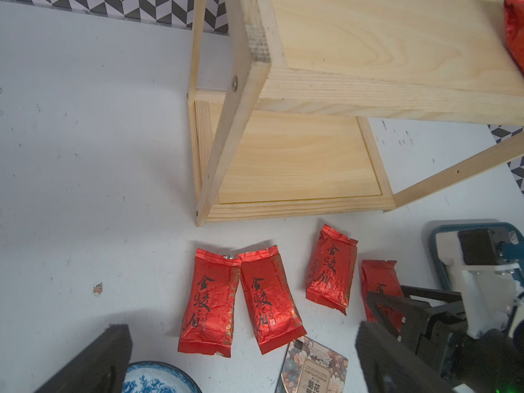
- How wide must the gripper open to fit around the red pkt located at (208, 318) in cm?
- 4.8 cm.
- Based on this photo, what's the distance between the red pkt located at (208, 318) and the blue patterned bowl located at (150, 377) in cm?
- 7.0 cm.
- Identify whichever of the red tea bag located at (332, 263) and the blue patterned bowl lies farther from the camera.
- The red tea bag.
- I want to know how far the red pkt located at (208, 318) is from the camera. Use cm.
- 25.0 cm.
